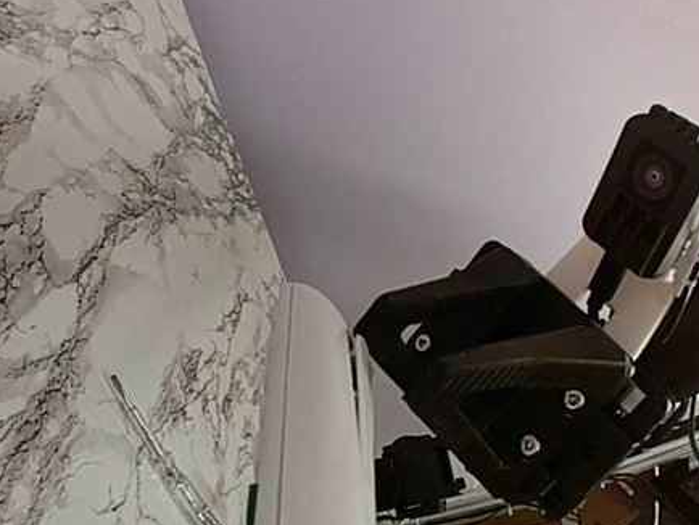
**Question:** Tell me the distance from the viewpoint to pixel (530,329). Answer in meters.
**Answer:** 0.188 m

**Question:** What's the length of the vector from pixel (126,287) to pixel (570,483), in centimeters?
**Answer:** 27.8 cm

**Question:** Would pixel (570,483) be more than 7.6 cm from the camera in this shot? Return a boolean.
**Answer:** True

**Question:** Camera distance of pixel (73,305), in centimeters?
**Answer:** 26.8 cm

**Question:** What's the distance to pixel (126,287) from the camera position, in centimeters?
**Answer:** 32.8 cm

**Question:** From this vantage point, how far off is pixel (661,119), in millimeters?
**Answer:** 156 mm

